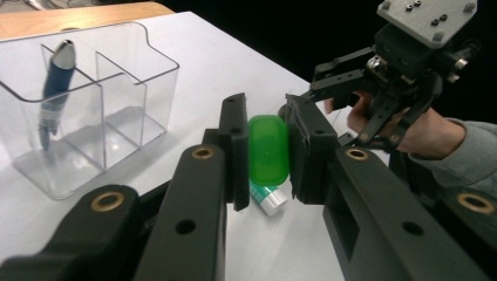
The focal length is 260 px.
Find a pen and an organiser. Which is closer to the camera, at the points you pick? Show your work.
Pen: pixel (62, 60), depth ≈ 16.2 cm
Organiser: pixel (114, 117), depth ≈ 19.8 cm
Compare the depths: 16.2 < 19.8
Closer: pen
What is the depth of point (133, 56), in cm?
25.2
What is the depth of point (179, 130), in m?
0.300
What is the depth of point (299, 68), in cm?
101.9
